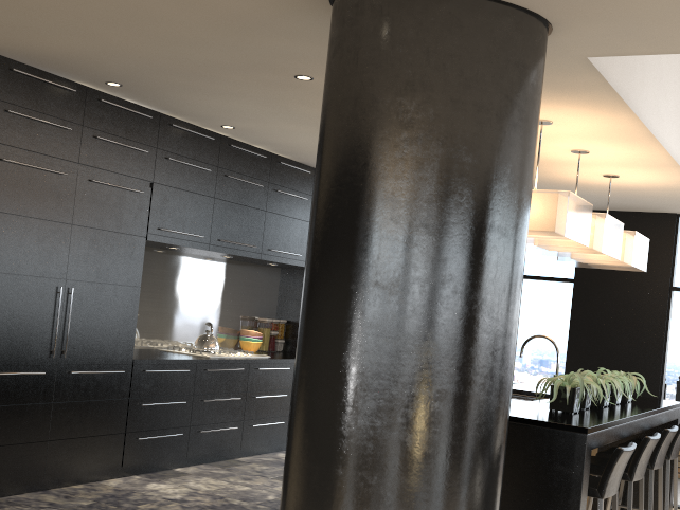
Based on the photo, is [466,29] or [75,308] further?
[75,308]

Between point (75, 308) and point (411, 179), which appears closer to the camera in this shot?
point (411, 179)

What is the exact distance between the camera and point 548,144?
6.19 metres

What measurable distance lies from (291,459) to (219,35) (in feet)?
6.66

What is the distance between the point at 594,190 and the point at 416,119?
4.94 m

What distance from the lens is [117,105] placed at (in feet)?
19.6

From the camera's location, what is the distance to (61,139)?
5.60 m

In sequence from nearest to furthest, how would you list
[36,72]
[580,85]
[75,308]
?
[580,85] < [36,72] < [75,308]

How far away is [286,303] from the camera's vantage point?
9.12 meters

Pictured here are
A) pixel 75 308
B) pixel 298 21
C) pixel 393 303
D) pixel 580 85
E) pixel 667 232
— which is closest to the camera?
pixel 393 303

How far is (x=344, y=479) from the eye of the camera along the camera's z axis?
3381 millimetres

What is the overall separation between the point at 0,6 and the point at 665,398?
6.97 metres

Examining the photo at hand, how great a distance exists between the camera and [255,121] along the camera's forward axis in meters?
6.40

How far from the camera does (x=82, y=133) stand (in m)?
5.75

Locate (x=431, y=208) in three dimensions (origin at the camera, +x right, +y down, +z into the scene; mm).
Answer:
(334, -167, 3437)

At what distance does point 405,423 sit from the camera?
3392 millimetres

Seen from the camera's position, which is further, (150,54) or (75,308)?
(75,308)

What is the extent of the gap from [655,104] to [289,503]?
3.43 meters

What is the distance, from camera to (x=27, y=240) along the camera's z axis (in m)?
5.40

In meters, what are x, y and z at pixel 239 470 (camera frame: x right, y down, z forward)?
(-0.76, 1.63, 7.01)

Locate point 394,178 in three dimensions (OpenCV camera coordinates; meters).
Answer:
(0.20, -0.28, 3.43)

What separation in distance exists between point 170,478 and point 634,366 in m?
4.72

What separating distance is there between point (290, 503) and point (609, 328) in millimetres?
6240
